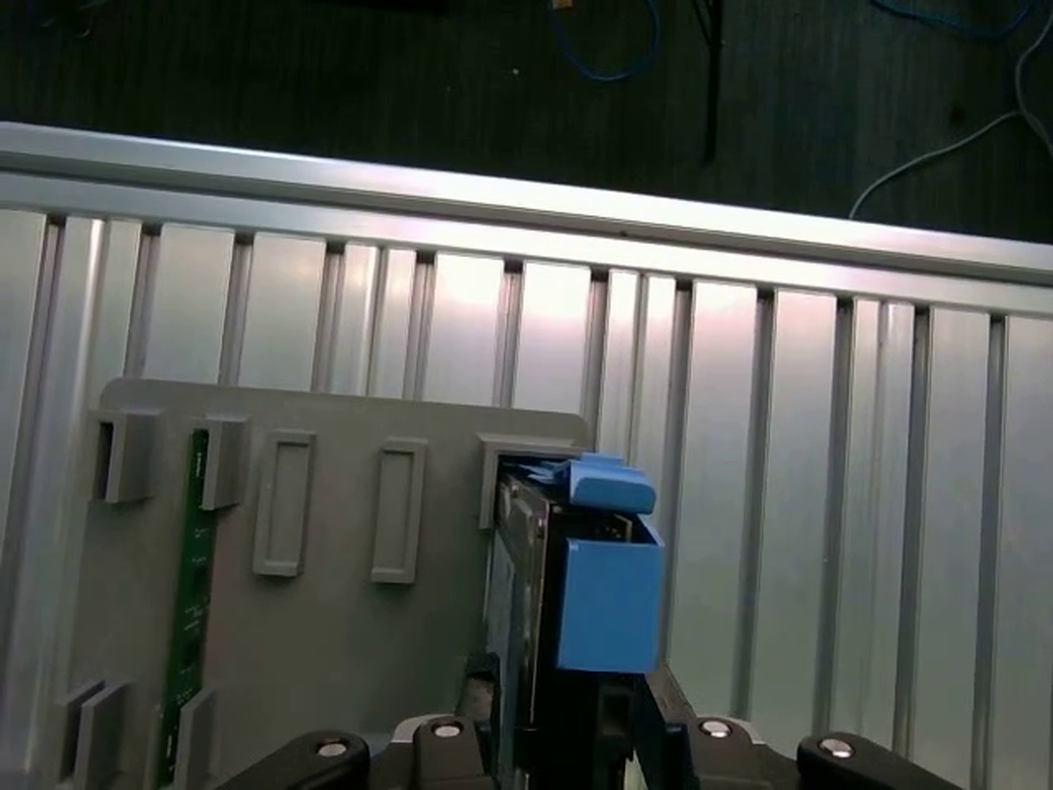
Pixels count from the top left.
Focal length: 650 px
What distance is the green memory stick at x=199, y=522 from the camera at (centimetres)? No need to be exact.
25 centimetres
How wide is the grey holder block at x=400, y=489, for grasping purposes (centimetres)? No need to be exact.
2 centimetres
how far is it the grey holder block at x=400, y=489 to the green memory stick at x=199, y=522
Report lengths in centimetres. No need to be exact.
8 centimetres
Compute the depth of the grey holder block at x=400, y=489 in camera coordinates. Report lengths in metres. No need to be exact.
0.27 metres
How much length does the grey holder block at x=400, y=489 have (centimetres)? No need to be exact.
6 centimetres
